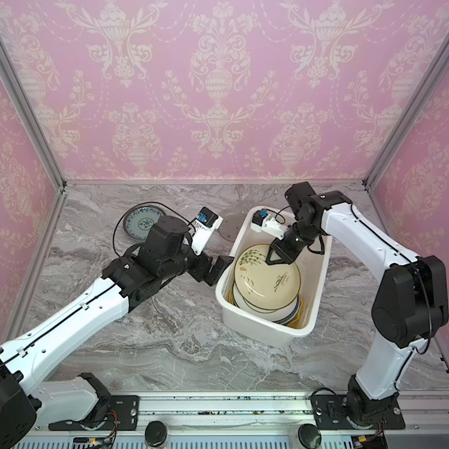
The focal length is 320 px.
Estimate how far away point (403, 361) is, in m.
0.558
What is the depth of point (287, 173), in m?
1.252
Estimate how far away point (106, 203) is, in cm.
117.3
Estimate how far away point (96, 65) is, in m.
0.922
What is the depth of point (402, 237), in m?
1.098
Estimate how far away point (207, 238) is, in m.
0.654
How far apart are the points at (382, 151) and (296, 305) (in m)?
0.678
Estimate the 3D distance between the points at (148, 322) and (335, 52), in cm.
91.0
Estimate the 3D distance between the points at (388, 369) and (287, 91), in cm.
76.9
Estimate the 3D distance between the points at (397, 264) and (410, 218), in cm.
67.1
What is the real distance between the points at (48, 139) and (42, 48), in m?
0.325
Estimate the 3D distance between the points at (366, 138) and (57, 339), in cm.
112.2
